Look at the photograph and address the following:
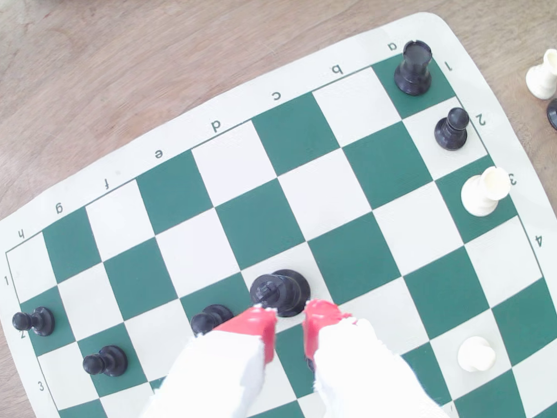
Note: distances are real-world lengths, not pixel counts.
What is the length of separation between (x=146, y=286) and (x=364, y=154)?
0.140 meters

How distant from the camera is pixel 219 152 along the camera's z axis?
0.876ft

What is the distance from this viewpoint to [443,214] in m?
0.241

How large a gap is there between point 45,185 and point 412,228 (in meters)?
0.227

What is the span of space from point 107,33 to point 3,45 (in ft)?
0.371

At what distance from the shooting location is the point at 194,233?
0.857ft

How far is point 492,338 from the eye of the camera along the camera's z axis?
0.737ft

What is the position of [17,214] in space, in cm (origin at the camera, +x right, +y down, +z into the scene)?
(-17.5, 0.3, 28.5)

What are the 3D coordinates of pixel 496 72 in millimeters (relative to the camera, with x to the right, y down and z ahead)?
(131, -82, 250)

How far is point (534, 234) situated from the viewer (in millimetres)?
230

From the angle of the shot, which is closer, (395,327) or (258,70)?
(395,327)

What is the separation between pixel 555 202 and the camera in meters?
0.231

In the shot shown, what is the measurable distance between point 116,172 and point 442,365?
8.47 inches

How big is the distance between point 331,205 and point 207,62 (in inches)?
4.55

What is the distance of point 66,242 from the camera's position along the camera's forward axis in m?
0.274

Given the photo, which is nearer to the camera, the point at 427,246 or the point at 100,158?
the point at 427,246

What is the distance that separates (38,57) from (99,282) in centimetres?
18.2

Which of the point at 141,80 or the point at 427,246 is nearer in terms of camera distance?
the point at 427,246

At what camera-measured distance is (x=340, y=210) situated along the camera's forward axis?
9.84 inches

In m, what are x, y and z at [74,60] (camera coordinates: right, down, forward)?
(-0.143, -0.106, 0.300)

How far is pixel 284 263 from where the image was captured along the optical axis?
0.250 metres
